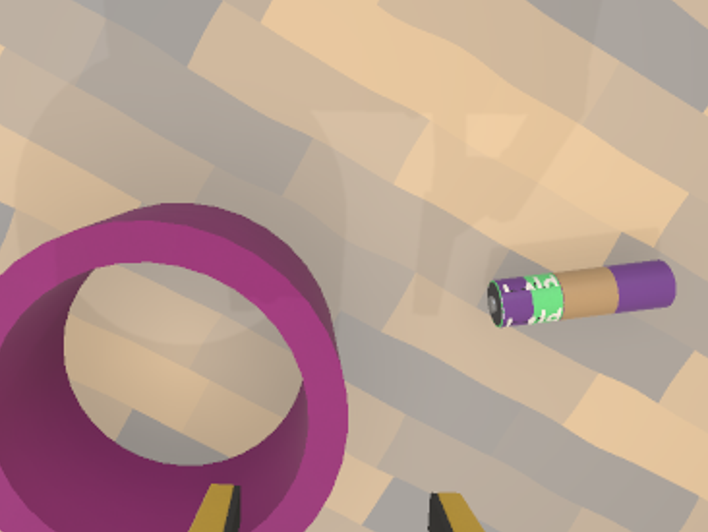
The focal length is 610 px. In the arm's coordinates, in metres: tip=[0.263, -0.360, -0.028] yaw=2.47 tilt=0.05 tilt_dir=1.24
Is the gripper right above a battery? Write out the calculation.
Battery: at (581, 293)
Spot straight below the gripper: (325, 422)
Offset right in the image ≈ 0.070 m
Offset up in the image ≈ 0.048 m
Image right, in the arm's axes = (cos(yaw), sin(yaw)) = (cos(2.47), sin(2.47)) = (-0.783, 0.622)
Image up, in the arm's axes = (-sin(yaw), cos(yaw)) = (-0.622, -0.783)
Move = offset right × image right + offset up × image up = 0.070 × (-0.783, 0.622) + 0.048 × (-0.622, -0.783) = (-0.085, 0.006) m
New position = tip + move = (0.263, -0.360) + (-0.085, 0.006) = (0.178, -0.354) m
Length of the move = √((-0.085)² + 0.006²) = 0.085 m
Lined up (within 0.02 m)? 0.085 ≥ 0.02, so no
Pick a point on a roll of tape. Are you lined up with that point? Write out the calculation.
Roll of tape: at (88, 472)
Spot straight below the gripper: (325, 422)
Offset right in the image ≈ -0.069 m
Offset up in the image ≈ -0.008 m
Image right, in the arm's axes = (cos(yaw), sin(yaw)) = (cos(2.47), sin(2.47)) = (-0.783, 0.622)
Image up, in the arm's axes = (-sin(yaw), cos(yaw)) = (-0.622, -0.783)
Move = offset right × image right + offset up × image up = -0.069 × (-0.783, 0.622) + (-0.008) × (-0.622, -0.783) = (0.059, -0.037) m
New position = tip + move = (0.263, -0.360) + (0.059, -0.037) = (0.322, -0.397) m
Length of the move = √(0.059² + (-0.037)²) = 0.070 m
Lined up (within 0.02 m)? 0.070 ≥ 0.02, so no
